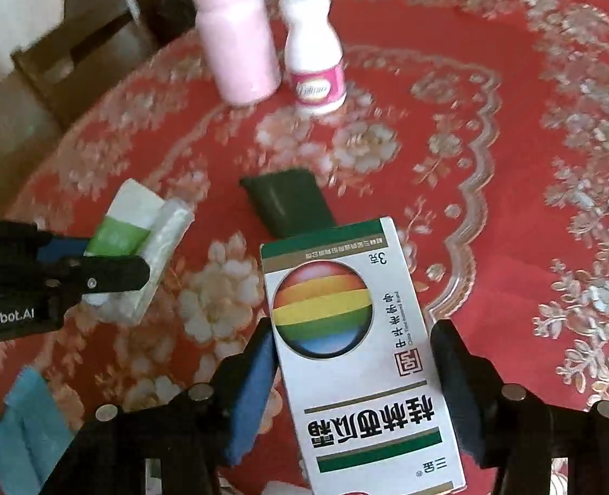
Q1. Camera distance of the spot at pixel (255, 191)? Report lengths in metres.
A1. Close to 0.214 metres.

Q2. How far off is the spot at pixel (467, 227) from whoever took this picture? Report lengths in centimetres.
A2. Somewhere near 19.4 centimetres.

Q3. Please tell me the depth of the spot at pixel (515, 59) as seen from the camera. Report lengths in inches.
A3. Roughly 11.9 inches.

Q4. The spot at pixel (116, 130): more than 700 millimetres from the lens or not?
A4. No

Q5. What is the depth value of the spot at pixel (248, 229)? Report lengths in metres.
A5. I'd estimate 0.225 metres.

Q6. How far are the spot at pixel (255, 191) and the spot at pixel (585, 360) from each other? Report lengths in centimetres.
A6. About 22.8 centimetres apart.

